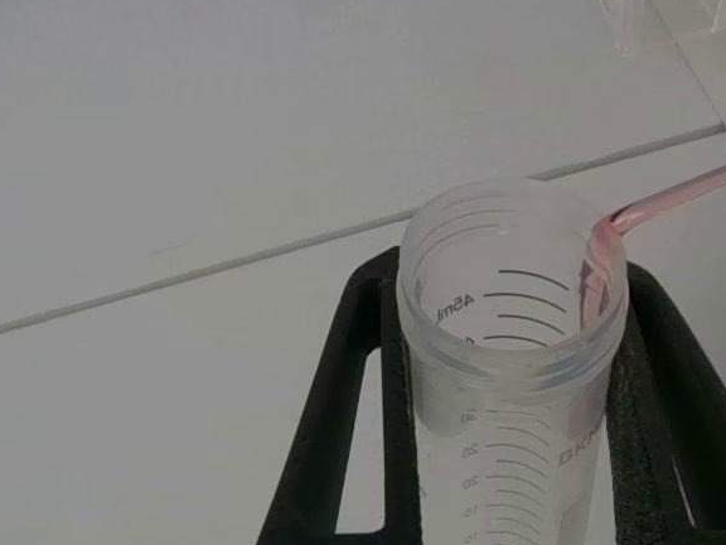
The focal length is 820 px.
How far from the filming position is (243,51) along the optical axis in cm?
46.1

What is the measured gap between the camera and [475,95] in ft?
1.39

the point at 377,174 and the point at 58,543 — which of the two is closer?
the point at 58,543

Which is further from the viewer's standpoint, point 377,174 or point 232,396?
point 377,174

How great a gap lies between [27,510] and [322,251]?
16.8cm

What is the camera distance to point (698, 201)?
0.38 meters

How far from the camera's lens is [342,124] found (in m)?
0.42

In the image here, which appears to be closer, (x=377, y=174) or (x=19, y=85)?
(x=377, y=174)

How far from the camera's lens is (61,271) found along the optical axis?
40.7 centimetres

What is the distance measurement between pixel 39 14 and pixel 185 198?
17.7 centimetres

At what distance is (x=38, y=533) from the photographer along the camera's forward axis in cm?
34.4

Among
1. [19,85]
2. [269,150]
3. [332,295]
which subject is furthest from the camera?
[19,85]

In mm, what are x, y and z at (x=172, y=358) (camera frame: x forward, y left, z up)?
(373, 84, -39)

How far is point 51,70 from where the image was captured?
18.80 inches

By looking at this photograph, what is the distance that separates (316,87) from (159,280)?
132mm

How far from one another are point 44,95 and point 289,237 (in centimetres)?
17.6

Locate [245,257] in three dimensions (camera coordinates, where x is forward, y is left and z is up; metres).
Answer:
(0.394, 0.054, 0.006)

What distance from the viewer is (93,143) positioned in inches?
17.50

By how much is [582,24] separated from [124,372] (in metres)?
0.29

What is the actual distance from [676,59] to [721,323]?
15.1 centimetres

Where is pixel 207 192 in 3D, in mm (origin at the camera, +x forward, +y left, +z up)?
(416, 76, 39)

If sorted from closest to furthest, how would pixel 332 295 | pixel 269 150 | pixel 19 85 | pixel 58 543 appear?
pixel 58 543 < pixel 332 295 < pixel 269 150 < pixel 19 85

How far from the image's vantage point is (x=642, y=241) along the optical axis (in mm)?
376
